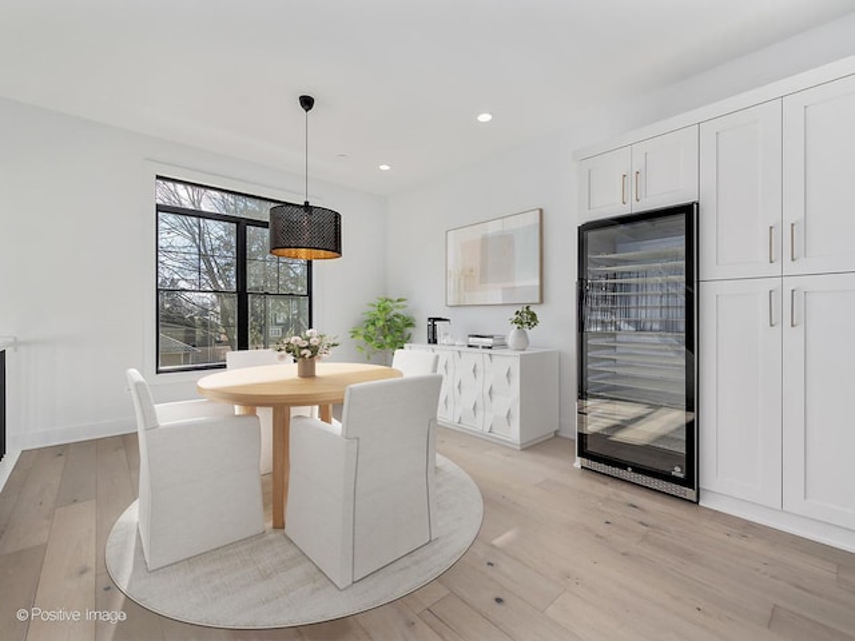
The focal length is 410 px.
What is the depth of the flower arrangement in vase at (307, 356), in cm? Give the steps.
Endpoints: (330, 337), (299, 377)
Actual size: about 29.7 cm
Size in the image = sqrt((330 - 299)^2 + (377 - 337)^2) = 51 px
Depth = focal length * actual size / size in the image = 410 * 29.7 / 51 = 238.8 cm
